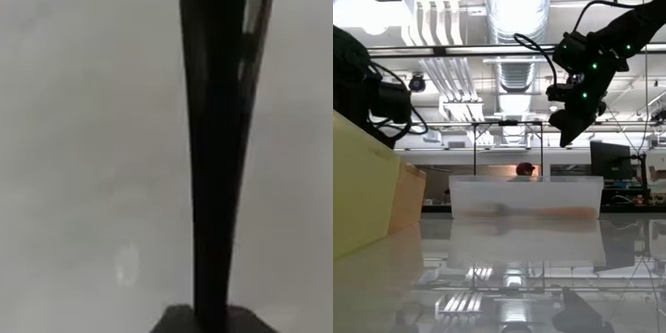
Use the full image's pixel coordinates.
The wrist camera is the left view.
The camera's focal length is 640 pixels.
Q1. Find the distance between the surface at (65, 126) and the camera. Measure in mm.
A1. 129 millimetres

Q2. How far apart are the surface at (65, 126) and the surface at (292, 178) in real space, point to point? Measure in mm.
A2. 46 millimetres

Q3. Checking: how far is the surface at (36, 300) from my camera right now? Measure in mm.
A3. 136 millimetres

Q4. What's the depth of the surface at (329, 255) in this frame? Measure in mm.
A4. 128 millimetres

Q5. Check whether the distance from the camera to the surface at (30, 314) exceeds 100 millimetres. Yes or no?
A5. yes

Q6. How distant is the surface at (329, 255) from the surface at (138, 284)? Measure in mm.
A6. 39 millimetres

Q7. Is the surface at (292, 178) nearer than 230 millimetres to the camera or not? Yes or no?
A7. yes

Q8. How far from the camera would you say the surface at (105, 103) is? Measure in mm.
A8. 128 millimetres

